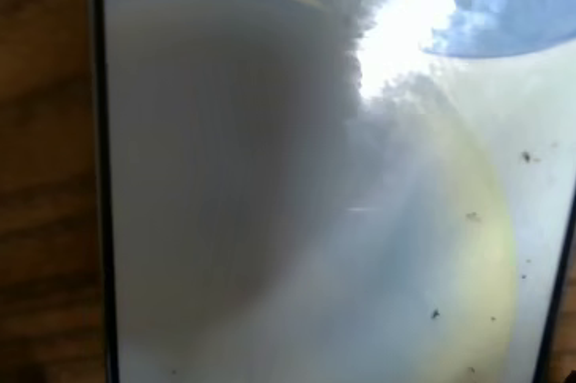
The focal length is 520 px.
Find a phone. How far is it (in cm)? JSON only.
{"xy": [350, 105], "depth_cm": 8.8}
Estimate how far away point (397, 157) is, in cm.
9.0
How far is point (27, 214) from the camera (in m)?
0.092
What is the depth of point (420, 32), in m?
0.084
